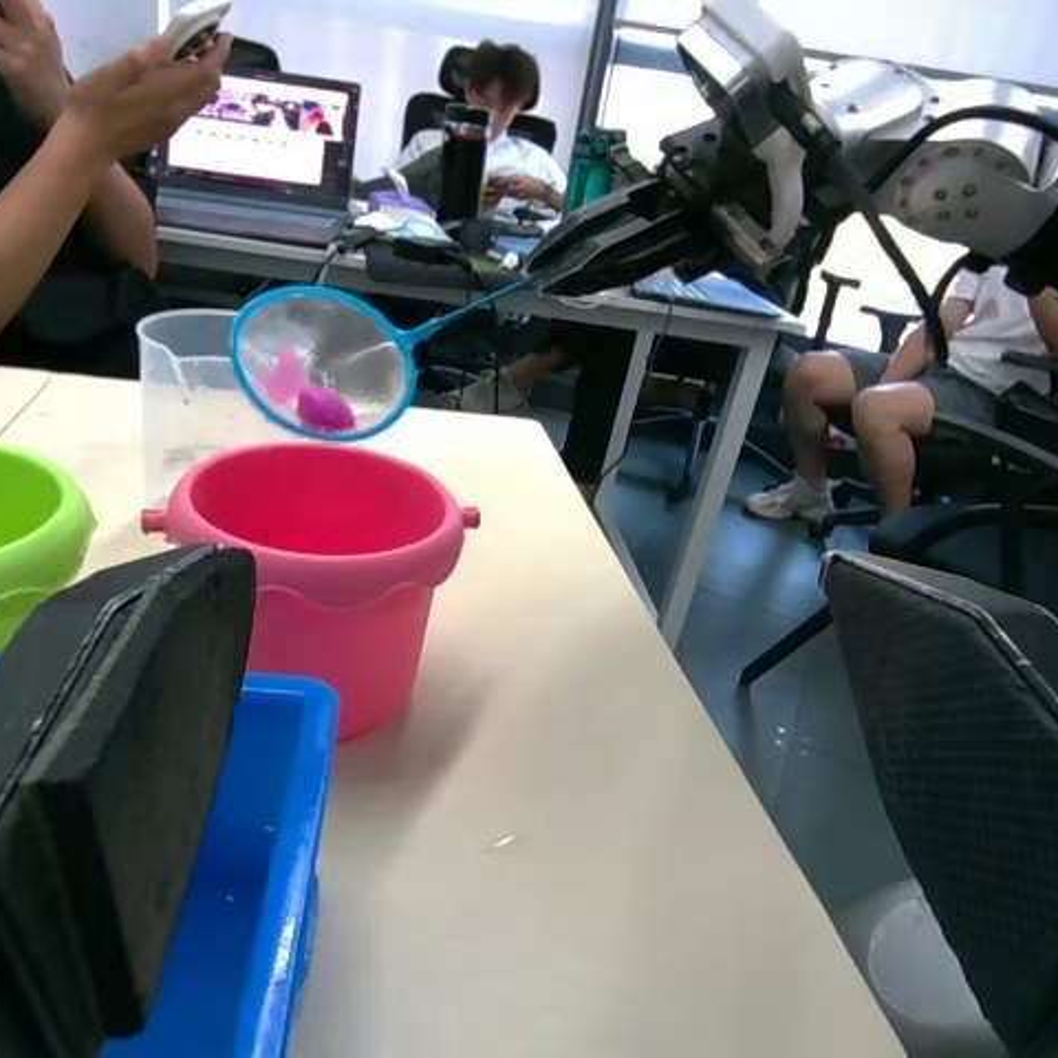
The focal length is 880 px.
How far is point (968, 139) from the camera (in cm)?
37.2
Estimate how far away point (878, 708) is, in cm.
9.1
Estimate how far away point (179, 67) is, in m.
0.818
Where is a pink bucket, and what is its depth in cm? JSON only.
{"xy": [329, 563], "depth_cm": 32.3}
